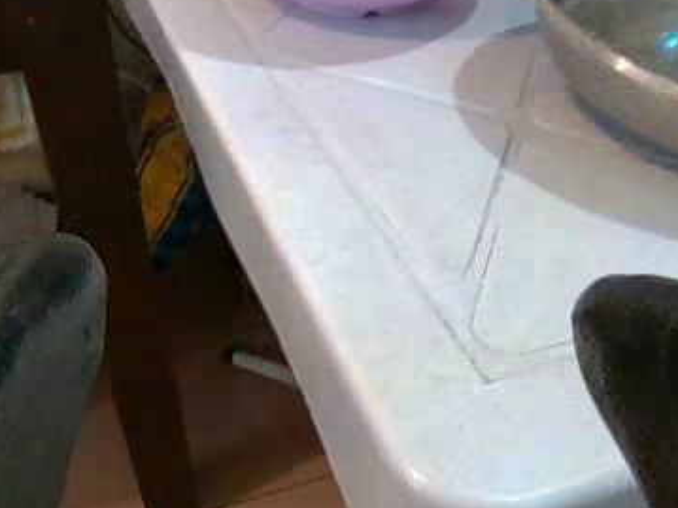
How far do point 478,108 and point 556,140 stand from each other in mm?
30

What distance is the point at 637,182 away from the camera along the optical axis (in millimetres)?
227

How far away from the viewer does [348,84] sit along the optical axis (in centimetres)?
27.6

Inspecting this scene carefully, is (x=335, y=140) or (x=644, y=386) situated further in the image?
(x=335, y=140)

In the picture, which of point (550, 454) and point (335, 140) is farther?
point (335, 140)

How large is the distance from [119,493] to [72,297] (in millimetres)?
933

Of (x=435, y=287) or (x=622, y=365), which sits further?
(x=435, y=287)

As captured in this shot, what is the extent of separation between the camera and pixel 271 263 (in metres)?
0.225

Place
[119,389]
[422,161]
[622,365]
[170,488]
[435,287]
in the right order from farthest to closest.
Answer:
[170,488]
[119,389]
[422,161]
[435,287]
[622,365]

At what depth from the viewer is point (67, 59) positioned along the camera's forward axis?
1.641 ft

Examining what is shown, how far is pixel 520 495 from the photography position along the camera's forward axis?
147 millimetres

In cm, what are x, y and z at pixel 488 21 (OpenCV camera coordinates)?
(6.1, -9.5, 31.6)

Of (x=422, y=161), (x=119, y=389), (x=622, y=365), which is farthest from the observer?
(x=119, y=389)

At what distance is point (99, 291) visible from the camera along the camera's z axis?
3.92 inches

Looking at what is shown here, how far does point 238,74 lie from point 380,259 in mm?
122

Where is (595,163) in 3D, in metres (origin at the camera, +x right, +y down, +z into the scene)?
(0.078, -0.028, 0.235)

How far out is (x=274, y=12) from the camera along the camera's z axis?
1.087 ft

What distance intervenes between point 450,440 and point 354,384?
2.8 cm

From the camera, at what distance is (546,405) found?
0.535ft

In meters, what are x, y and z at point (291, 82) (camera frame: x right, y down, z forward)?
(-0.017, -0.063, 0.279)

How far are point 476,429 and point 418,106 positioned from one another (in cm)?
13.5

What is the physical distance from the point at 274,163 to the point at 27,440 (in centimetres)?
17.4

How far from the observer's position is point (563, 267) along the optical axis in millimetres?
198
